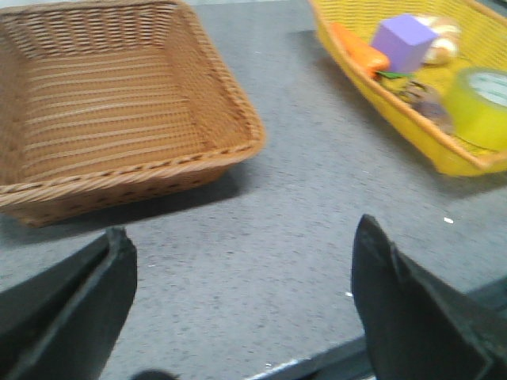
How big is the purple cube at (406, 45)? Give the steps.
Actual size ≈ 7.4 cm
Edge pixels: (377, 29), (423, 55)
Size in pixels = √((423 − 377)² + (55 − 29)²) = 53 px
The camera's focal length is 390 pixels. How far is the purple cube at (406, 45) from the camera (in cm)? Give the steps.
Distance from the camera = focal length × actual size ÷ size in pixels = 390 × 7.4 ÷ 53 = 54.5 cm
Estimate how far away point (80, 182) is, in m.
0.274
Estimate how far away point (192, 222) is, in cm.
34.2
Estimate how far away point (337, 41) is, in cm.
48.3
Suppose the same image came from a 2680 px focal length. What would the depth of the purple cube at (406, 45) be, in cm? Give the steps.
Distance from the camera = focal length × actual size ÷ size in pixels = 2680 × 7.4 ÷ 53 = 374.2 cm
